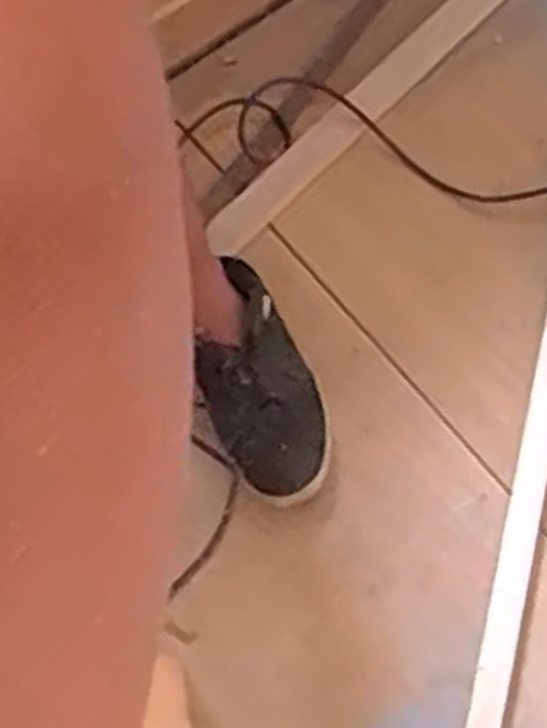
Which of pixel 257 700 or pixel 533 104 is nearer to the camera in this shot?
pixel 257 700

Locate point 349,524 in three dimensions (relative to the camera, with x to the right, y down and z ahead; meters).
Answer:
(0.072, 0.148, 0.948)

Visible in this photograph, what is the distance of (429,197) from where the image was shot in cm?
107.5

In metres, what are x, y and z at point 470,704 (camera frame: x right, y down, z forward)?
(0.163, 0.278, 0.849)

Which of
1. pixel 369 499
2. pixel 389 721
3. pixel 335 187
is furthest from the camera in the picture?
pixel 335 187

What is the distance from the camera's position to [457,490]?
3.110ft

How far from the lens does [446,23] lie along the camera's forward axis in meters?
1.192

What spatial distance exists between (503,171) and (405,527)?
41.5cm

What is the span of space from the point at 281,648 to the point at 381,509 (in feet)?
0.497

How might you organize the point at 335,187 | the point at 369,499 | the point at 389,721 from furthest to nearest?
the point at 335,187 → the point at 369,499 → the point at 389,721

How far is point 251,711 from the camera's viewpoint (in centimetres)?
91.3

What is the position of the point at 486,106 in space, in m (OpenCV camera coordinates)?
(0.246, -0.297, 1.127)

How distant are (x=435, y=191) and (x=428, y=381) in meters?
0.219

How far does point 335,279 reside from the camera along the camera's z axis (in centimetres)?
104.9

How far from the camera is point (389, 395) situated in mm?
1000

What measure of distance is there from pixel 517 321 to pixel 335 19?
526 mm

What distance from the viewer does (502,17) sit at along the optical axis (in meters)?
1.169

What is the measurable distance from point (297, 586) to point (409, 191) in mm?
433

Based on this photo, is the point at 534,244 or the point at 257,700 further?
the point at 534,244

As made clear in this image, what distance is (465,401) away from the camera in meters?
0.980

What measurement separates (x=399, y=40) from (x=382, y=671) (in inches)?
29.40

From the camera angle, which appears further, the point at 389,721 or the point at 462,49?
the point at 462,49

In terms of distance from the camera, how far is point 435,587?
0.908 metres
